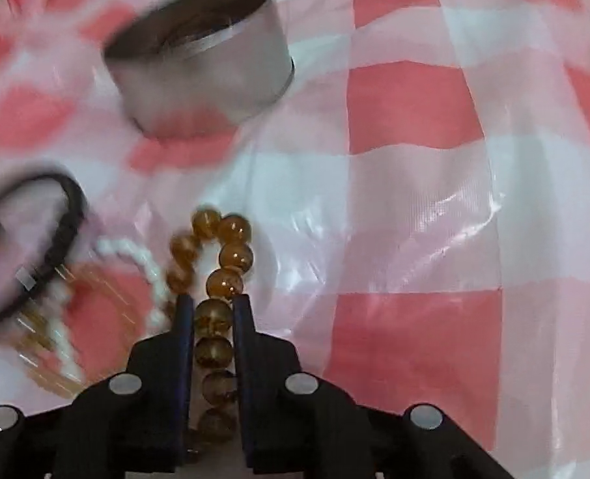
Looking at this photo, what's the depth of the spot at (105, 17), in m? 0.243 metres
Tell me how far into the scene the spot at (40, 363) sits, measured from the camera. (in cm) 12.6 centimetres
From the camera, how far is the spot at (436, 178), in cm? 13.3 centimetres
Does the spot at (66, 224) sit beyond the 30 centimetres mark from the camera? No
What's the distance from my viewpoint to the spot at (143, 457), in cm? 6.0 centimetres
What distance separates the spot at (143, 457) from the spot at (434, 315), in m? 0.088 metres
